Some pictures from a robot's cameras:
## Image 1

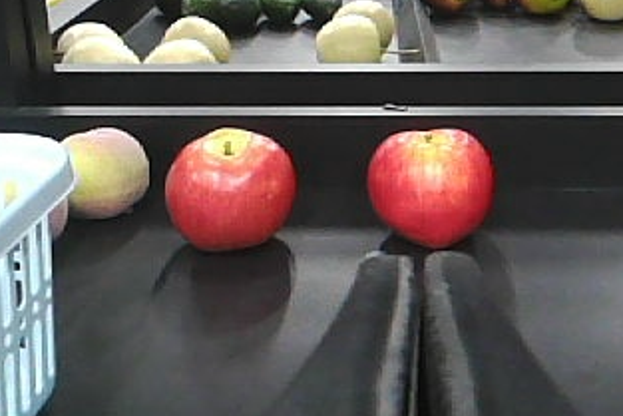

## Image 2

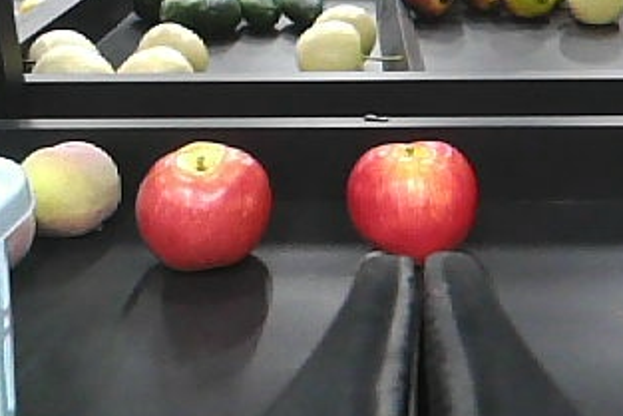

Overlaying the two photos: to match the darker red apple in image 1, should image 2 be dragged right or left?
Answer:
right
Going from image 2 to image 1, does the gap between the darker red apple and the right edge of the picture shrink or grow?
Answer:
shrink
